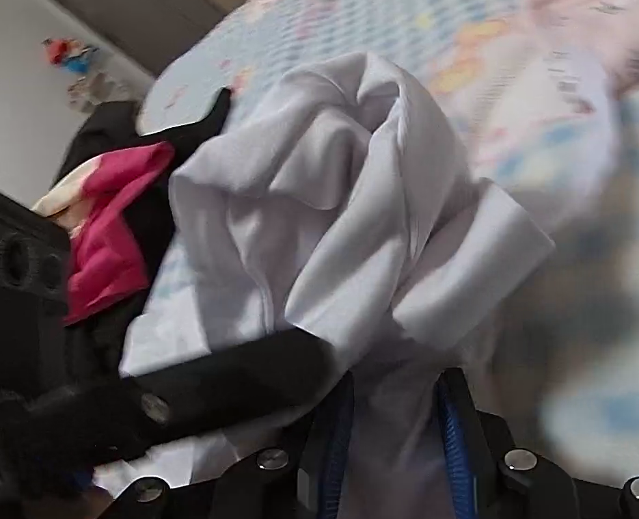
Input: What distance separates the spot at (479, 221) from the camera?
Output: 9.6 cm
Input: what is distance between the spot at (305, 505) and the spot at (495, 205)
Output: 7.9 cm
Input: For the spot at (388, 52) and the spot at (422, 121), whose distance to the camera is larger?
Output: the spot at (388, 52)
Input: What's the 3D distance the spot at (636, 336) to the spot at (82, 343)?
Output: 50.9 cm
